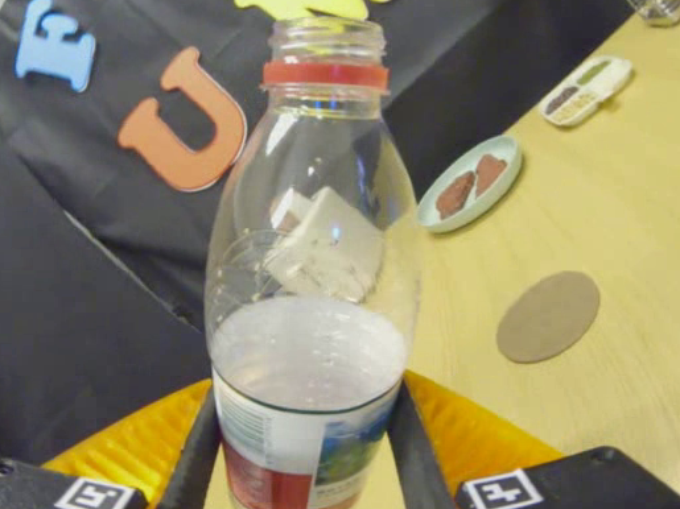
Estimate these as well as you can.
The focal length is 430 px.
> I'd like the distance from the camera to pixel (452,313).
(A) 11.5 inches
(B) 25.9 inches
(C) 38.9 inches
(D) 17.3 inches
(D) 17.3 inches
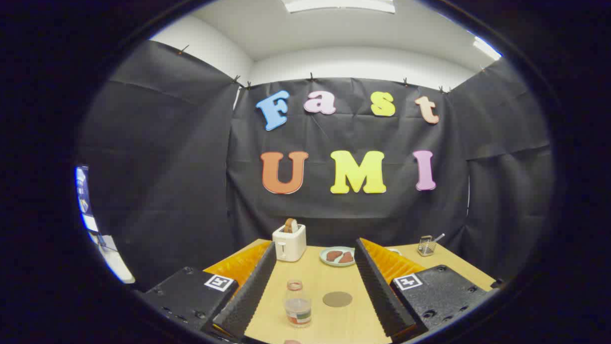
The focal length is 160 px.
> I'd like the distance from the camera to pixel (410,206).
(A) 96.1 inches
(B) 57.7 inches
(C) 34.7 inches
(C) 34.7 inches
